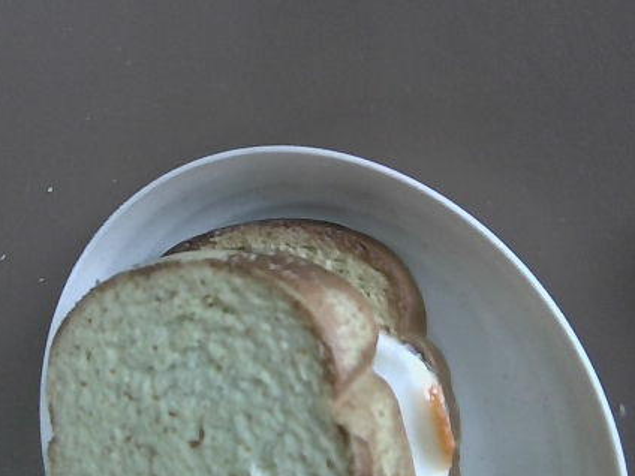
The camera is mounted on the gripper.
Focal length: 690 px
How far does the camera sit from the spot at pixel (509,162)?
20.8 cm
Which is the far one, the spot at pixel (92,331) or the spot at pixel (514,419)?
The spot at pixel (514,419)
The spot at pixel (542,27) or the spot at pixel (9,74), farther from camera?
The spot at pixel (9,74)
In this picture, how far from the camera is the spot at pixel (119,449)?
14.7 cm
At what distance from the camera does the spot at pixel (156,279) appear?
14.1 cm
